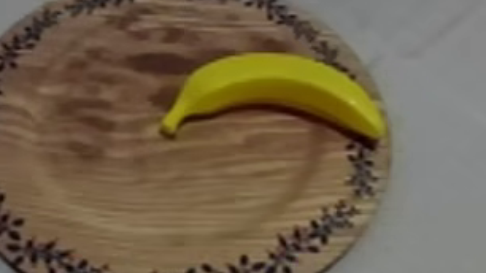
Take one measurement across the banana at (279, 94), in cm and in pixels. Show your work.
True span ≈ 12.9 cm
Endpoints: (179, 93), (369, 96)
Span in the image = sqrt((369 - 179)^2 + (96 - 93)^2) = 190 px
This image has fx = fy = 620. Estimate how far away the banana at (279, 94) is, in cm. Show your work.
Distance from the camera = focal length * true span / span in the image = 620 * 12.9 / 190 = 42.1 cm
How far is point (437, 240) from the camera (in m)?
0.40
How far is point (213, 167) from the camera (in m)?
0.40
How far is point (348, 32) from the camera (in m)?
0.51
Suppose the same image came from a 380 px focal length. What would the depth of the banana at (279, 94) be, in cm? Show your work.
Distance from the camera = focal length * true span / span in the image = 380 * 12.9 / 190 = 25.8 cm
